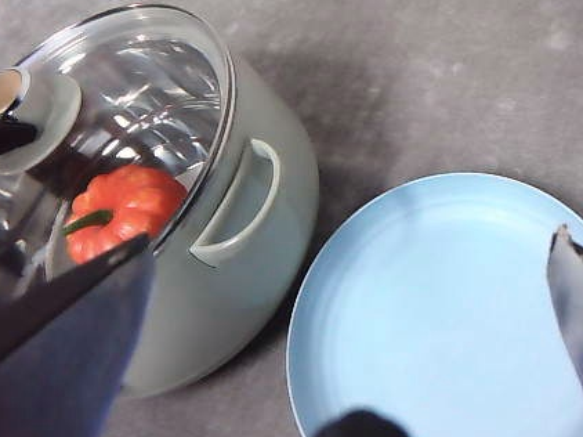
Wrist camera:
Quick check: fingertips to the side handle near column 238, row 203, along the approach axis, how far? About 0.193 m, forward only.
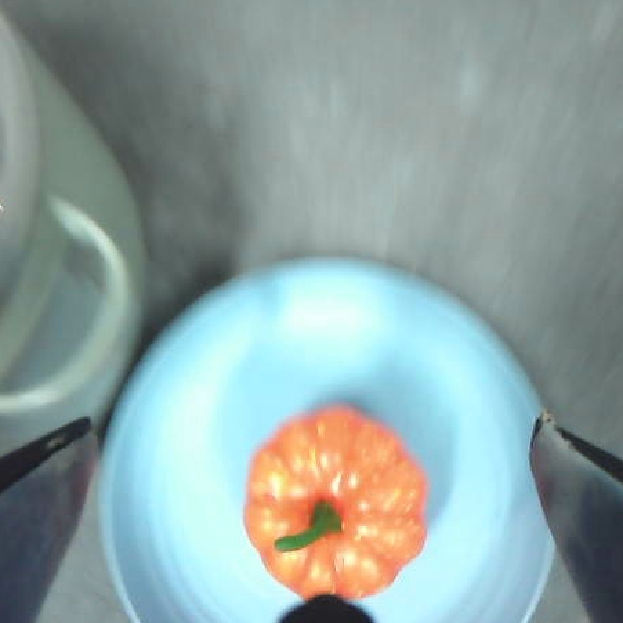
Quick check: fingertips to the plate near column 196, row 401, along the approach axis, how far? About 0.157 m, forward only.
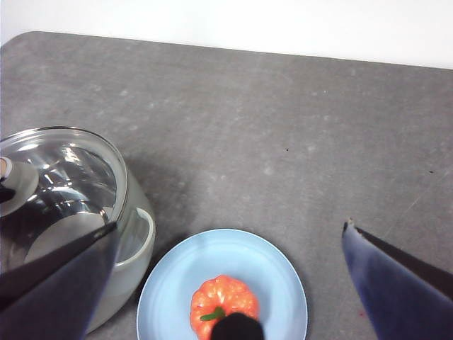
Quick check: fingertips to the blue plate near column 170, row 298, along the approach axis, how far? About 0.205 m, forward only.
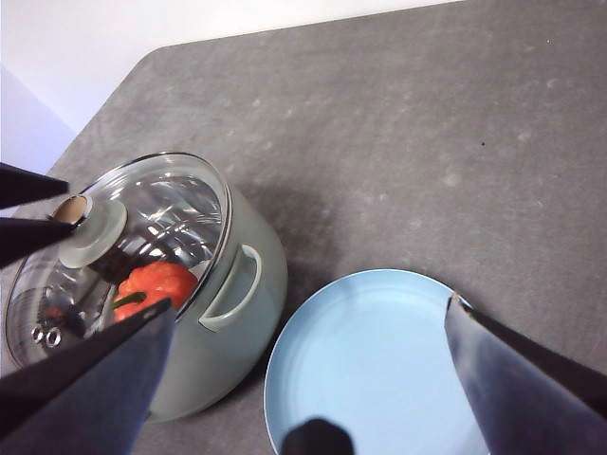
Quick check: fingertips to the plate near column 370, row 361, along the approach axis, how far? About 0.198 m, forward only.
